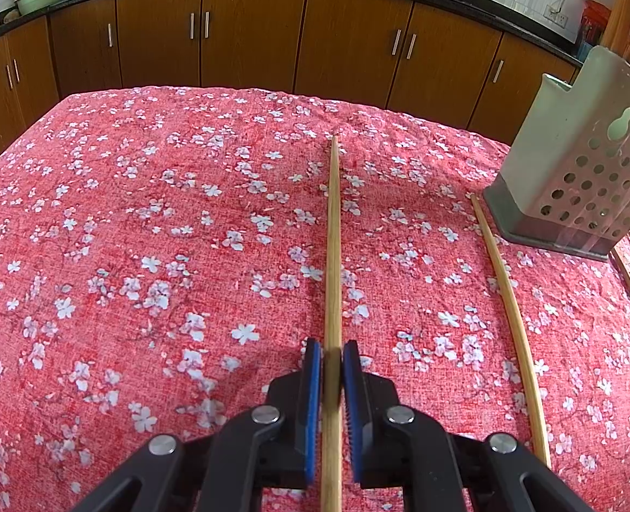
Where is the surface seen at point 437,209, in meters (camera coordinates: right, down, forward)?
(0.080, -0.031, 0.206)

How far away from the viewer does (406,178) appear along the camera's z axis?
0.733 feet

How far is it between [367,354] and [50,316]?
149mm

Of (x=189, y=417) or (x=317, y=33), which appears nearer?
(x=189, y=417)

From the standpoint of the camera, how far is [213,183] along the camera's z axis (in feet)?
0.630

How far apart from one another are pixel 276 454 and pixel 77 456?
3.48 inches

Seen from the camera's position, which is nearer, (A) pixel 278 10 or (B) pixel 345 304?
(B) pixel 345 304

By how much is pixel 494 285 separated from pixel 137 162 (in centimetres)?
23.9

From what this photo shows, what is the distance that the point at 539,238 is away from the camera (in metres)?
0.195

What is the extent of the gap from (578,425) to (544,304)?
0.077 meters

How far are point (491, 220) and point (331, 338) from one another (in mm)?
153

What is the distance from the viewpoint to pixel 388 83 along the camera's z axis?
117.2cm

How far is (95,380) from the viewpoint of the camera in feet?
0.349

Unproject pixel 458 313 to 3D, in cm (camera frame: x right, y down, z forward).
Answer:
(7.1, 2.8, 15.3)

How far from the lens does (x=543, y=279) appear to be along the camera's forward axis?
0.179 m

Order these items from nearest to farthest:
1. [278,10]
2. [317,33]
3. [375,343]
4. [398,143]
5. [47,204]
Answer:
[375,343] → [47,204] → [398,143] → [278,10] → [317,33]

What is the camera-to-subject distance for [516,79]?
1070 mm

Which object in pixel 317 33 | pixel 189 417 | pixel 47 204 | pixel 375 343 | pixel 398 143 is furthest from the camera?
pixel 317 33

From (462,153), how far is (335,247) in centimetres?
17.5

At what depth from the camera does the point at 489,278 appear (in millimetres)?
173

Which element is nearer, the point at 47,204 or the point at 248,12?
the point at 47,204

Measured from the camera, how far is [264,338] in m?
0.132

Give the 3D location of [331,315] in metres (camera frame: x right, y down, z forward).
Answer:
(0.007, 0.025, 0.140)
